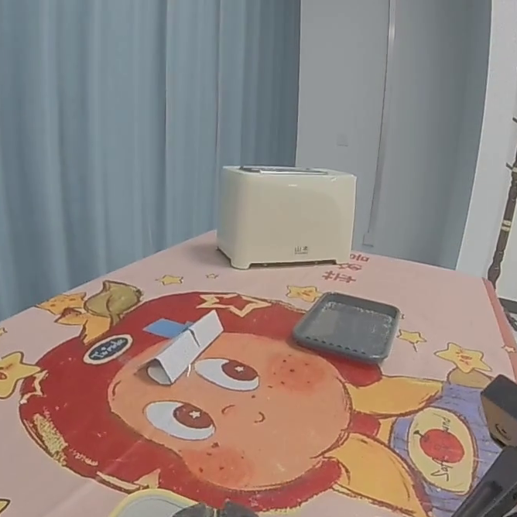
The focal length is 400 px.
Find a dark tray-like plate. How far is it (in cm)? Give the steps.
Pixel: (347, 325)
Edge pixels: (303, 316), (394, 338)
Apparent size = sqrt((394 - 303)^2 + (338 - 316)^2) = 94 px
True size ≈ 11.2 cm
Distance from the camera = focal length * true size / apparent size = 400 * 11.2 / 94 = 47.7 cm
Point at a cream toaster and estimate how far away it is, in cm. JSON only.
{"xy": [289, 216], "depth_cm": 63.7}
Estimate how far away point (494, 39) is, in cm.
112.8
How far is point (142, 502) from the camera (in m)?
0.236
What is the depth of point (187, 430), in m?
0.305
